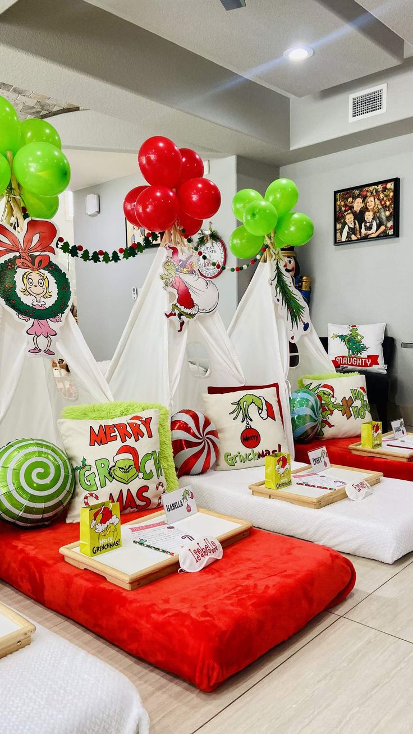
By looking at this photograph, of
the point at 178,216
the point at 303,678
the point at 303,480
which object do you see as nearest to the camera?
the point at 303,678

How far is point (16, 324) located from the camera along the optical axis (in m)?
2.67

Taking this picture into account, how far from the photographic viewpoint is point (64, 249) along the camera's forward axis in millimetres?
2928

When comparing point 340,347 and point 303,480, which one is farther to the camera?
point 340,347

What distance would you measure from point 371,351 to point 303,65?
2.59m

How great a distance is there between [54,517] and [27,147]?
5.36 ft

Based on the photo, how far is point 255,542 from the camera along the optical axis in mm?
2221

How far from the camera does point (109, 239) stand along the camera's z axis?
7527 millimetres

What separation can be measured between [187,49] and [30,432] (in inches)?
133

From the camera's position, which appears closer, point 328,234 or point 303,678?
point 303,678

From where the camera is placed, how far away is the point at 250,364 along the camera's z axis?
4.04 m

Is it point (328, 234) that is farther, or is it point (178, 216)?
point (328, 234)

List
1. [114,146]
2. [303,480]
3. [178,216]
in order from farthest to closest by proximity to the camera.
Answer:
[114,146] > [178,216] > [303,480]

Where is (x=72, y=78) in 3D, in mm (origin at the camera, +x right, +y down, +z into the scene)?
(-958, -2058, 3945)

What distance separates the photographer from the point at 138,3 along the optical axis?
3.44 metres

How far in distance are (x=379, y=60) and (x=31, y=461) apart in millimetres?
3855

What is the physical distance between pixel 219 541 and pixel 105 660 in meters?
0.59

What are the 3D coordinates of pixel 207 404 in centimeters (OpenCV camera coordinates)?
(1, 23, 331)

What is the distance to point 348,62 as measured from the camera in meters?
4.19

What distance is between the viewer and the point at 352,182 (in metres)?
5.79

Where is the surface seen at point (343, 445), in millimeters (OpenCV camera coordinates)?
(921, 529, 3715)

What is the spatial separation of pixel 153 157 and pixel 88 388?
1.31 metres

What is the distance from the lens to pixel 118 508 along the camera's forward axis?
209 cm
